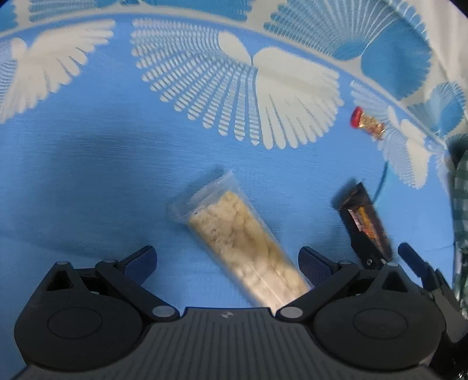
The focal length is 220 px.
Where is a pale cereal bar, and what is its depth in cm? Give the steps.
Location: (242, 243)
Endpoints: (217, 261), (266, 226)
Span in pixels = sqrt((266 - 217)**2 + (261 - 226)**2) = 60 px
True span ~ 4.2 cm
Distance from the camera = focal length * true span / span in pixels = 220 * 4.2 / 60 = 15.4 cm
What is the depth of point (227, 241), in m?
0.141
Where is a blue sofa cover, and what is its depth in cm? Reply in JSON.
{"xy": [87, 164], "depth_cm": 14.4}
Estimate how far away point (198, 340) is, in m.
0.047
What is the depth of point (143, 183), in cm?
15.5
